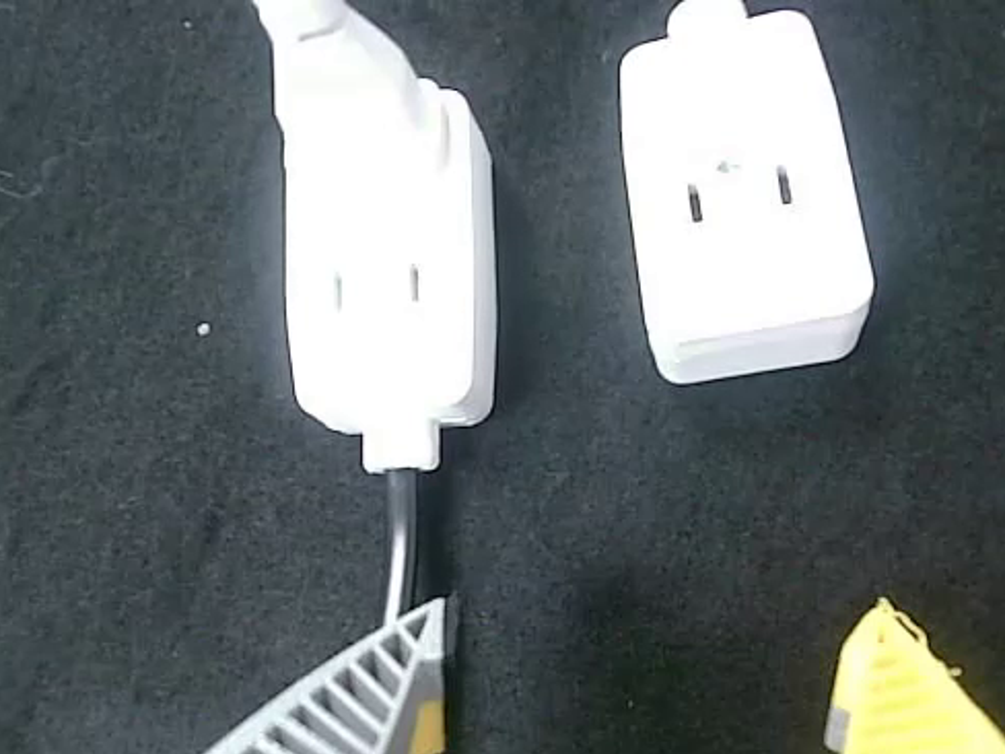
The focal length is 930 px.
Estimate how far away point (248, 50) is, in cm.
17.1
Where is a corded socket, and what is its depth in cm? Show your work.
Pixel: (390, 270)
Edges: (288, 285), (494, 278)
Size in pixels = sqrt((494 - 288)^2 + (285 - 278)^2) = 206 px
True size: about 3.1 cm
Depth = focal length * true size / size in pixels = 930 * 3.1 / 206 = 14.0 cm
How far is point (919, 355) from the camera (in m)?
0.140
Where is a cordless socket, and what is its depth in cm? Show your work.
Pixel: (748, 196)
Edges: (629, 202), (849, 166)
Size in pixels = sqrt((849 - 629)^2 + (202 - 166)^2) = 223 px
True size: about 2.9 cm
Depth = focal length * true size / size in pixels = 930 * 2.9 / 223 = 12.1 cm
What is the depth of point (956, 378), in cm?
13.9
